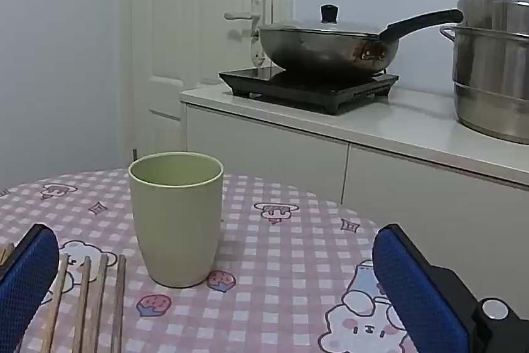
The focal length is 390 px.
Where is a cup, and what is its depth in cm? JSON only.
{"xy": [176, 190], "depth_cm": 28.0}
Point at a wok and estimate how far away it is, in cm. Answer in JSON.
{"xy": [329, 48], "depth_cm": 70.7}
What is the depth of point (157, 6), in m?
1.60
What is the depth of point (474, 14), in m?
0.53
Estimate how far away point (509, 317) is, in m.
0.06
